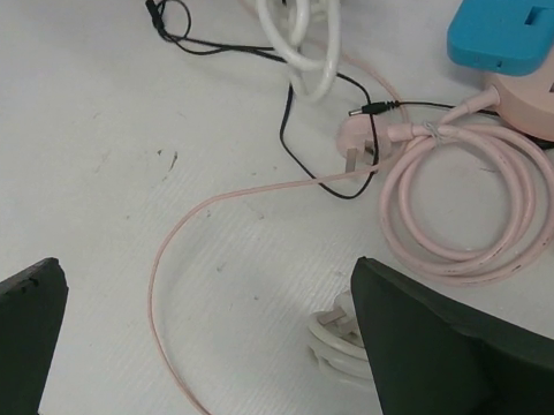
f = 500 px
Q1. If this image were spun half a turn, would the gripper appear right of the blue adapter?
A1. yes

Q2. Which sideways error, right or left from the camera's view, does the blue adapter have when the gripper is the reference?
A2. right

